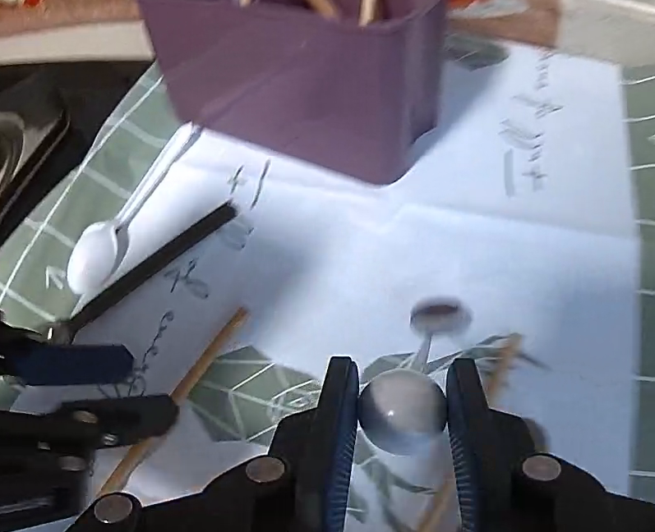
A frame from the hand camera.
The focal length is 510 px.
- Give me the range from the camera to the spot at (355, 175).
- around 0.286 meters
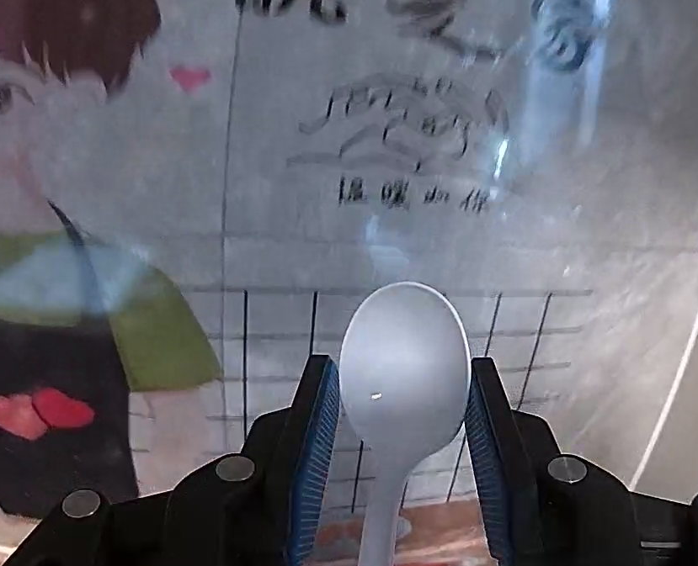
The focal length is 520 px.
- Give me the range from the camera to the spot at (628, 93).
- around 0.297 meters
